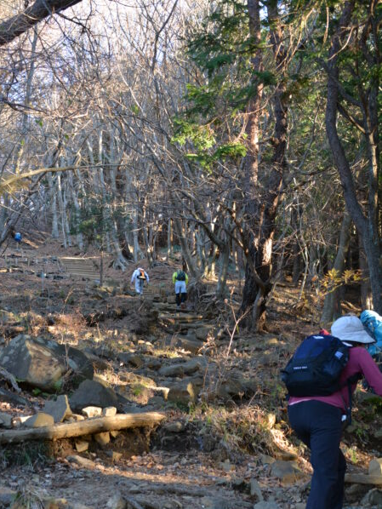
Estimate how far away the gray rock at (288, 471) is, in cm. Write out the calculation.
Edge pixels: (269, 472), (302, 472)
Real size ≈ 37.4 cm
Apparent size = 302 - 269 = 33 px
Focal length ≈ 630 px
Depth = focal length * real size / apparent size = 630 * 37.4 / 33 = 714.0 cm
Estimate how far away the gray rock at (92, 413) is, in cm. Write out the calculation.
Edge pixels: (82, 413), (102, 409)
Real size ≈ 25.3 cm
Apparent size = sqrt((102 - 82)^2 + (413 - 409)^2) = 20 px
Depth = focal length * real size / apparent size = 630 * 25.3 / 20 = 797.0 cm
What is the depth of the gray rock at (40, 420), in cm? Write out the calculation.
Edge pixels: (23, 422), (53, 418)
Real size ≈ 32.8 cm
Apparent size = sqrt((53 - 23)^2 + (422 - 418)^2) = 30 px
Depth = focal length * real size / apparent size = 630 * 32.8 / 30 = 688.8 cm
